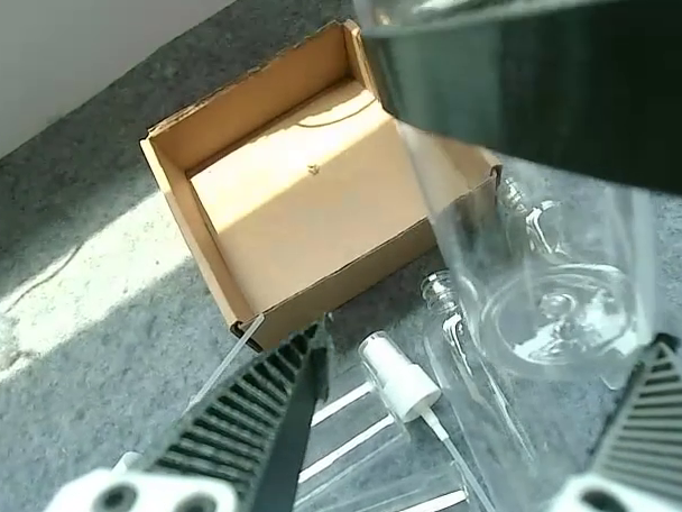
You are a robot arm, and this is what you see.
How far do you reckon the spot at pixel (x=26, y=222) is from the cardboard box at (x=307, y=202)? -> 20.9 centimeters
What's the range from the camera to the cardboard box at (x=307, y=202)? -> 31.6 centimeters
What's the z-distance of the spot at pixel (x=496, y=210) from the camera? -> 27.9 centimeters
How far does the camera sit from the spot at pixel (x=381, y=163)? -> 31.7 centimeters
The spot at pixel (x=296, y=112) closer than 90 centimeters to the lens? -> yes
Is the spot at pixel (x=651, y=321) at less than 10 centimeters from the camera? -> no
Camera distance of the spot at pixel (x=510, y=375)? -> 24.3 centimeters
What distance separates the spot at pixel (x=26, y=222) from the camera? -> 36.2 centimeters
